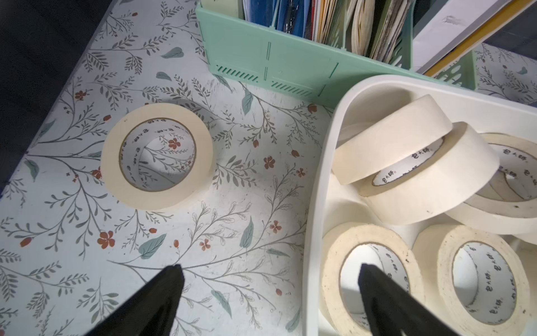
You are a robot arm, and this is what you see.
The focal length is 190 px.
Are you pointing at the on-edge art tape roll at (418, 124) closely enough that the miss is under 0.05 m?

no

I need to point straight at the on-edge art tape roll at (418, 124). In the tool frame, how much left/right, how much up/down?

right by 12.5 cm, up by 4.7 cm

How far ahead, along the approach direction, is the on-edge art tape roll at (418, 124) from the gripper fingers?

9.2 cm

